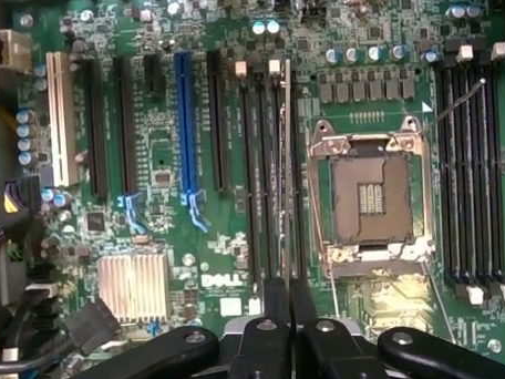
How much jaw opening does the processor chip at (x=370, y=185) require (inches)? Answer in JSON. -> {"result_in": 1.9}
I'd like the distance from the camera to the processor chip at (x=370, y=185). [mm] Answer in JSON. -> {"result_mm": 280}
